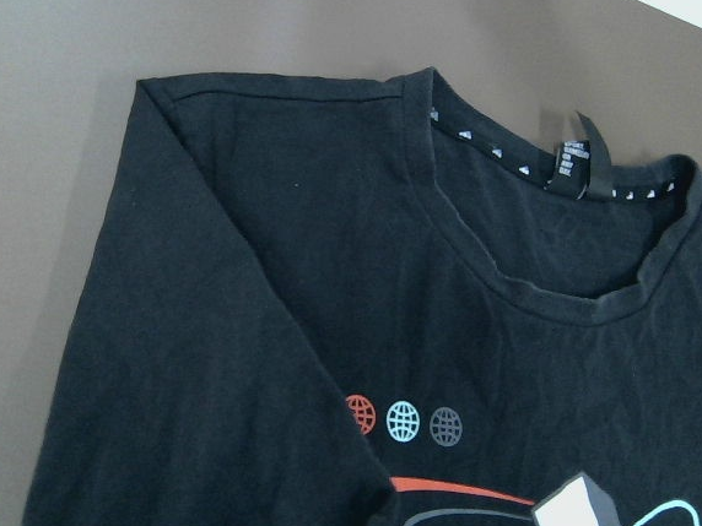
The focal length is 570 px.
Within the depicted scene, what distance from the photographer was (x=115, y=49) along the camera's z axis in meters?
0.252

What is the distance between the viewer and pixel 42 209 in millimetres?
224

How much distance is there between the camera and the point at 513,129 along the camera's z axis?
1.084ft

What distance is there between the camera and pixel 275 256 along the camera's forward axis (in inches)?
10.08

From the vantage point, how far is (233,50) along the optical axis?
274mm

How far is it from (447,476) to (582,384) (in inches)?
3.65

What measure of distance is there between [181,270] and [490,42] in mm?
229

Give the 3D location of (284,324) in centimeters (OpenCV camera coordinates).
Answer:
(-2.9, 2.6, 24.6)

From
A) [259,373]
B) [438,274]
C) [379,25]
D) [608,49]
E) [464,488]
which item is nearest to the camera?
[259,373]

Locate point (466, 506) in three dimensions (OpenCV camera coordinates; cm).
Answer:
(5.2, 11.0, 26.0)

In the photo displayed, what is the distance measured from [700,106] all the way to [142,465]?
419 millimetres

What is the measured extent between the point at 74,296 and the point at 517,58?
279mm

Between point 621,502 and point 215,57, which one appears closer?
point 215,57

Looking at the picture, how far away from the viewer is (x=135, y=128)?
247 mm

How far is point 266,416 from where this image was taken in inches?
9.18

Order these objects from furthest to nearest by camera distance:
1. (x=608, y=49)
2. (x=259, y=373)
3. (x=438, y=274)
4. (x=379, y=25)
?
1. (x=608, y=49)
2. (x=379, y=25)
3. (x=438, y=274)
4. (x=259, y=373)

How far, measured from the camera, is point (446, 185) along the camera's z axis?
0.982ft

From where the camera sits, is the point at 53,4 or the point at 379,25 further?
the point at 379,25

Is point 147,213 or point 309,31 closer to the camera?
point 147,213

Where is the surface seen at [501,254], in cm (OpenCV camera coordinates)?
(7.9, -0.4, 30.1)

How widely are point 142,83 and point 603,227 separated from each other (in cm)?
26.0

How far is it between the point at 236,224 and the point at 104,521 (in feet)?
0.415

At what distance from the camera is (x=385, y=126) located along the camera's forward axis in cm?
29.4
